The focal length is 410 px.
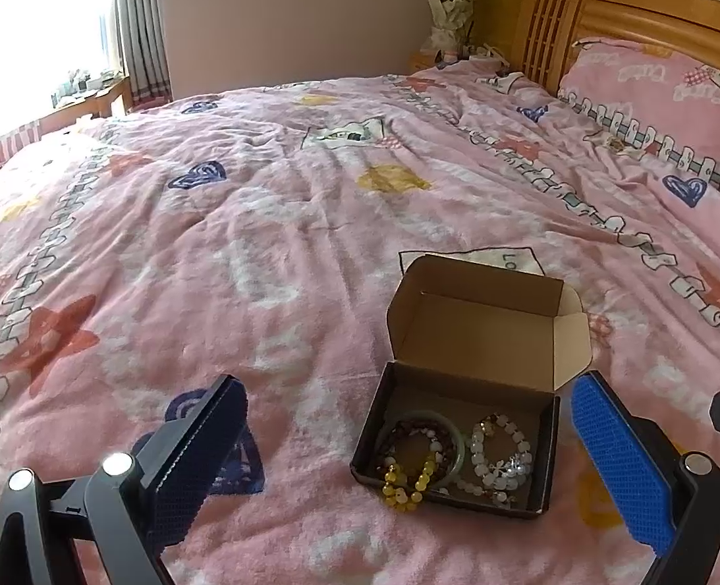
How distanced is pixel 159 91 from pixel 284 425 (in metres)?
2.372

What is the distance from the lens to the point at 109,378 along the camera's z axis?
0.359m

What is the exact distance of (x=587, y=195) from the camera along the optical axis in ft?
2.150

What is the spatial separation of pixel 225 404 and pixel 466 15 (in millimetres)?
1936

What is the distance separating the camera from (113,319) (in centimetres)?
42.3

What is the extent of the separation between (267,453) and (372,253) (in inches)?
11.35

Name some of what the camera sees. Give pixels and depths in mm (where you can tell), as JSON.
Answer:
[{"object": "pink patterned blanket", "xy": [251, 239], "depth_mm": 546}, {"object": "dark beaded bracelet", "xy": [415, 441]}, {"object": "yellow bead bracelet", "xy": [400, 483]}, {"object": "small cardboard box", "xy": [537, 466], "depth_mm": 288}, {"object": "pink pillow", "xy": [665, 107], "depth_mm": 734}, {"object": "green bangle", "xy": [458, 446]}]

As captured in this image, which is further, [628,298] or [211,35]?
[211,35]

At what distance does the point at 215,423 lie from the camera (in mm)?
99

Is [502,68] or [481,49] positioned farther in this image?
[481,49]

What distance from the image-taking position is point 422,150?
2.626ft

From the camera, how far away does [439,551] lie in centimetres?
25.2

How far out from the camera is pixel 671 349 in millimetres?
371

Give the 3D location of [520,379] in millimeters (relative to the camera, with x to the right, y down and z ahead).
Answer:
(133, 74, 317)

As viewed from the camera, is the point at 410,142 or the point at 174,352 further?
the point at 410,142

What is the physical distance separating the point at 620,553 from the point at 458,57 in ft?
6.067

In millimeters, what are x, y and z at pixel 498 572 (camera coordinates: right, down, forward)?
(93, 205, 230)

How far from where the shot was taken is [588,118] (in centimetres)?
91.8
